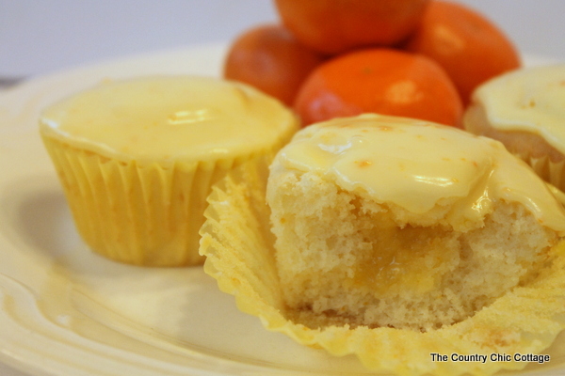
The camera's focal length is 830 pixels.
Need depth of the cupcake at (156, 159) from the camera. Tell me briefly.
Looks like 22.0 centimetres.
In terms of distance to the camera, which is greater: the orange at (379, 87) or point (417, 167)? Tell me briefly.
Looks like the orange at (379, 87).
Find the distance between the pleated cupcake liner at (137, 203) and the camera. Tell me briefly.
Depth: 22.9 centimetres.
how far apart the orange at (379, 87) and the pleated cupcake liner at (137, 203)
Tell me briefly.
Just about 8.1 centimetres.
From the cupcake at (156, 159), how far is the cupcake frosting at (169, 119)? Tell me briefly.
Looks like 1.4 centimetres.
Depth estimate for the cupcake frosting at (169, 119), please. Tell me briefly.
22.8 centimetres.
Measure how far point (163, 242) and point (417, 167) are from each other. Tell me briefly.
Looks like 7.9 centimetres.
